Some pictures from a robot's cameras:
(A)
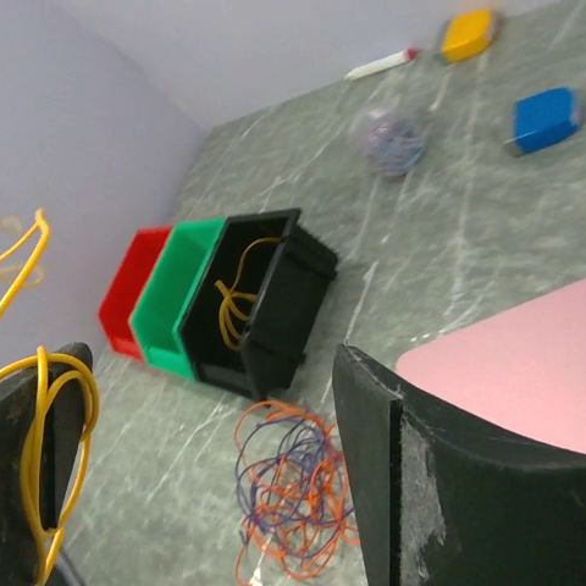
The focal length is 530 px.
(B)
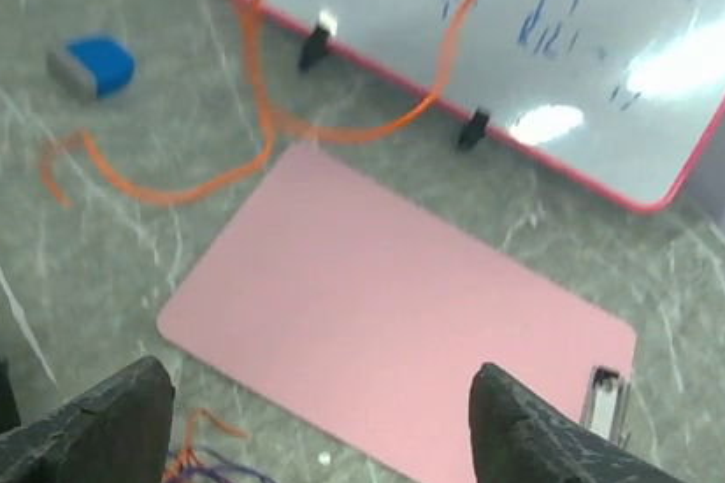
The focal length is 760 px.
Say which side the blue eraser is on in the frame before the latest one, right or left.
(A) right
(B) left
A
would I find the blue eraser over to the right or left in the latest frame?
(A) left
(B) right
A
